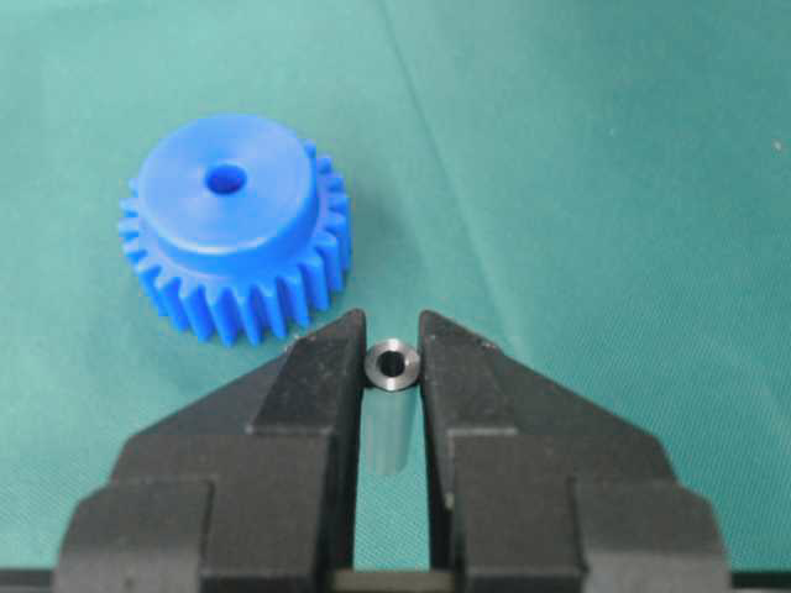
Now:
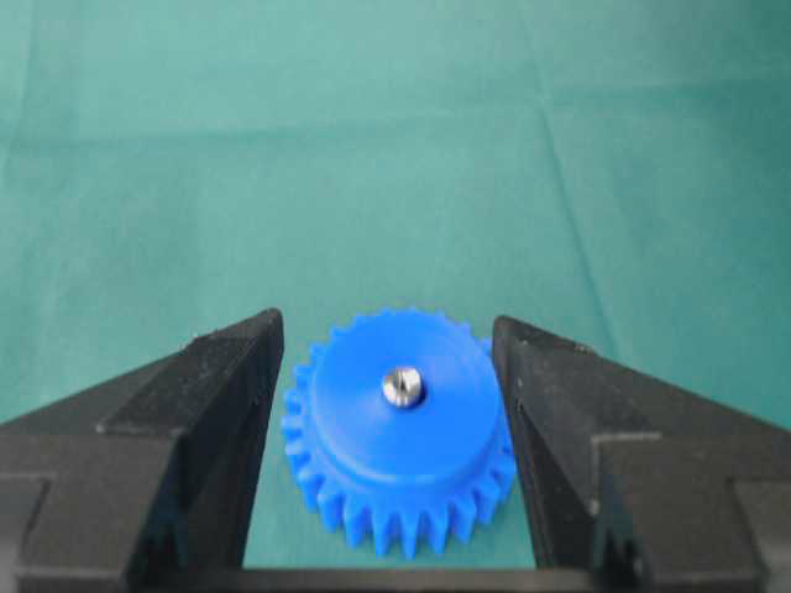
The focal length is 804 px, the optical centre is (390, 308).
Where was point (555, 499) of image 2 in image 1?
on the gripper
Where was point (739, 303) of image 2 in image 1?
[552, 111]
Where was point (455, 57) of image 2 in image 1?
out of view
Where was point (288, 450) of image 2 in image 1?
[126, 249]
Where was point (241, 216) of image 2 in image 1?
[87, 80]
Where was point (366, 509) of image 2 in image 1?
[199, 290]
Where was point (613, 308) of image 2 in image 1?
[438, 125]
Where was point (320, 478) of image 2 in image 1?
[157, 268]
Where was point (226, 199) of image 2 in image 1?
[72, 67]
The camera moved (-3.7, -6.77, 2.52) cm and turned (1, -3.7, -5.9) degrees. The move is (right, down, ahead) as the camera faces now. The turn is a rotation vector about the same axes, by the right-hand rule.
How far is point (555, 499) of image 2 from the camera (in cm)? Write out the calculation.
In image 1: it moves with the camera, so can't triangulate
Depth by eye ~ 12.5 cm
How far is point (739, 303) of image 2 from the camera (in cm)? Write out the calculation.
In image 1: (552, 111)
Lens distortion: small
With the camera's turn undone = (552, 111) rotated by (-1, 3.7, 5.9) degrees = (625, 143)
Parallax in y = 143 - 303 = -160 px
Pixels from centre = 143 - 308 = -165 px
Depth = (focal length * move down - pixels from centre * move ahead) / parallax = (804 * (-6.77) - (-165) * 2.52) / (-160) = (-5443.08 - (-415.8)) / (-160) = -5027.28 / (-160) = 31.4 cm
